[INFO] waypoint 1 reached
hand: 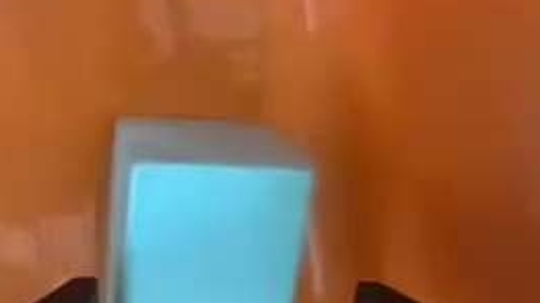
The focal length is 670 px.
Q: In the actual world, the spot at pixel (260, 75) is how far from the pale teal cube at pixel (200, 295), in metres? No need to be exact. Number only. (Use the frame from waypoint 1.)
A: 0.06
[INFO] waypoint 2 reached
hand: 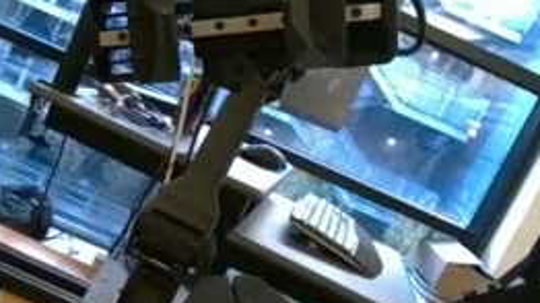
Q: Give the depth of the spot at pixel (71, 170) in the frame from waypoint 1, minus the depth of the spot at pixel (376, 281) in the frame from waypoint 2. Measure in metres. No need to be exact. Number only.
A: -1.10
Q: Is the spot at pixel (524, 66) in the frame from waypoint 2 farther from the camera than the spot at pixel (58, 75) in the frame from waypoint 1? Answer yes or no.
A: yes
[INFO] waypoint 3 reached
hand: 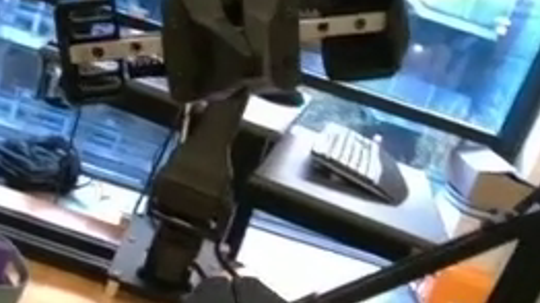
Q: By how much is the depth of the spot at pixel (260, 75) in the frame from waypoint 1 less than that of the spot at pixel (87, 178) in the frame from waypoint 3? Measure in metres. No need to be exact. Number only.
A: 3.18
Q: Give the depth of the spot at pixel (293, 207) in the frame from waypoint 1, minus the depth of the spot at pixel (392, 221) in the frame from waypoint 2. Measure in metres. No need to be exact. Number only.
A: -3.53
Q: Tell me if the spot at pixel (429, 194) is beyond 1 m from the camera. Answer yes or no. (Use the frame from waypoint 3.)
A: yes
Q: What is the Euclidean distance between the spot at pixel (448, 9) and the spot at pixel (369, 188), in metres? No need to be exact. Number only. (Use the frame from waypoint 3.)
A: 2.47
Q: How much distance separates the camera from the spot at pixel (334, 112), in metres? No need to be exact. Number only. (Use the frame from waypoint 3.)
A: 3.57
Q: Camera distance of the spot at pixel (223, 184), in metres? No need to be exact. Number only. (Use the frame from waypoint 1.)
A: 0.11
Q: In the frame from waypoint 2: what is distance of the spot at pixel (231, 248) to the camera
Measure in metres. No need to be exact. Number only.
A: 1.10
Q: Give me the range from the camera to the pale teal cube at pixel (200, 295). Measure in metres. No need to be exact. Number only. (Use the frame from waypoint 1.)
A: 0.11
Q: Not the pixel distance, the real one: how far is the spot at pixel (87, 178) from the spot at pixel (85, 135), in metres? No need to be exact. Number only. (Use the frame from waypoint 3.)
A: 0.22
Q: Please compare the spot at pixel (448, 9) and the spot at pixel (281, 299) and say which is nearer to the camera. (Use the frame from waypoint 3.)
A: spot at pixel (281, 299)
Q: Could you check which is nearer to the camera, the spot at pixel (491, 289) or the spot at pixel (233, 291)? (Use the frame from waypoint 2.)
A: spot at pixel (233, 291)
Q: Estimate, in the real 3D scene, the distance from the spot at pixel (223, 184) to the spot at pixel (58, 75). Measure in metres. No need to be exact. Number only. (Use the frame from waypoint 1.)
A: 0.05
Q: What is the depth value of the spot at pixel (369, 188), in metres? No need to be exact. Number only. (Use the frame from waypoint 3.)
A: 1.28
